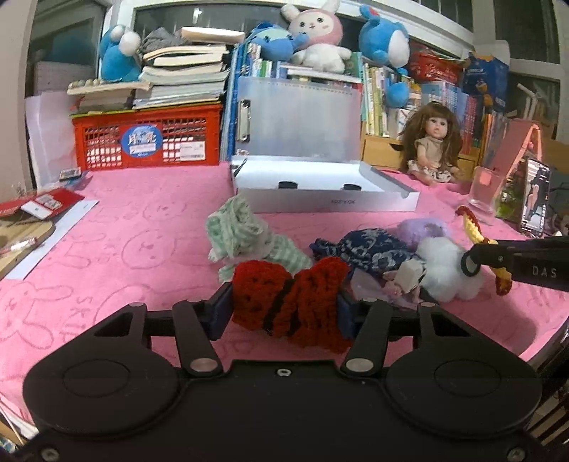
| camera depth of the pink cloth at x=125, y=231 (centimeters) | 28.5 |
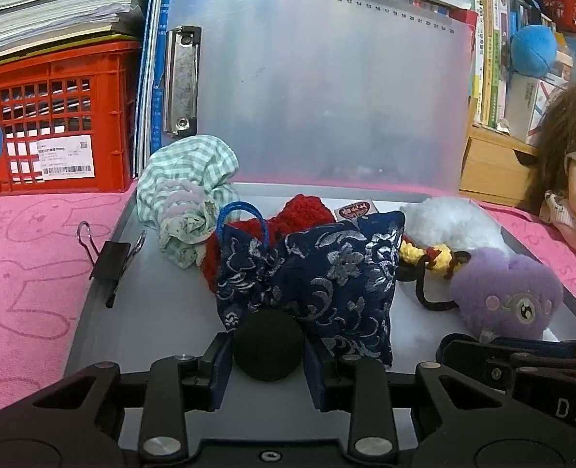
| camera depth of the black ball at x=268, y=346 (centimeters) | 14.5 |
